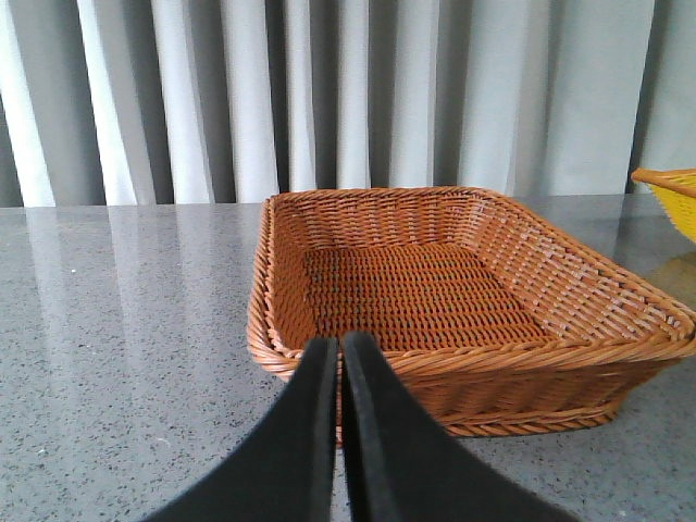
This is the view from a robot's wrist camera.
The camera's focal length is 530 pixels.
Question: How much further away from here is the surface at (659,98) than the surface at (568,251)? I need it in metres. Format: JSON
Answer: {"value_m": 0.359}

Question: How far is the surface at (522,447) from me, looking through this camera? I need it in metres. Format: JSON
Answer: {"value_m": 0.287}

Question: Depth to the surface at (52,355), please. I need it in metres. Format: JSON
Answer: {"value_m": 0.377}

Question: the surface at (337,328) further from lens than the surface at (518,235)
Format: JSON
Answer: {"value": false}

Question: Estimate how far the surface at (522,447) lies from the surface at (568,251) in the physical scene. I need it in metres. Format: JSON
Answer: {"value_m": 0.170}

Question: Checking: how far is the surface at (85,207) from my camera right now? I need it in metres. Format: JSON
Answer: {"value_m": 0.742}

Question: how far between the surface at (85,207) and the surface at (52,355)
I need it in metres. Format: JSON
Answer: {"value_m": 0.416}

Question: Let me check the distance from the surface at (337,328) to the surface at (659,98). I need it in metres. Format: JSON
Answer: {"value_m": 0.638}

